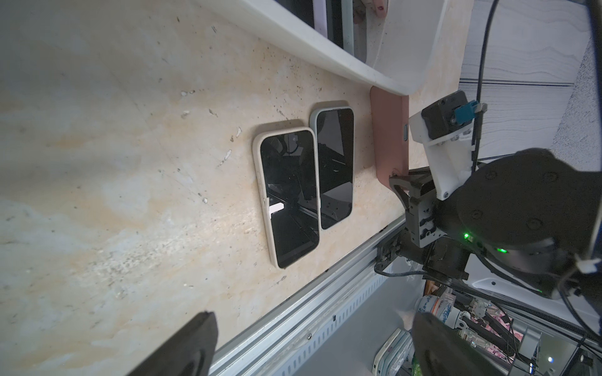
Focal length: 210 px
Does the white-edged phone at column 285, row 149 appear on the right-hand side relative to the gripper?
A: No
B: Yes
A
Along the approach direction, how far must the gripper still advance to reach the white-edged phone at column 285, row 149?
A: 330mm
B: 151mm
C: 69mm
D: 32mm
B
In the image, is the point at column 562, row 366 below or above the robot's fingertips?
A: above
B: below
B
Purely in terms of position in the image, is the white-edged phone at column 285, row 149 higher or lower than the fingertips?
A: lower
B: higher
B
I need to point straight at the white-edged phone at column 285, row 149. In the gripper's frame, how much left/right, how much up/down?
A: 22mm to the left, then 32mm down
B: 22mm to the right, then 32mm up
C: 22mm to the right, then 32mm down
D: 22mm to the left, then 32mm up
D
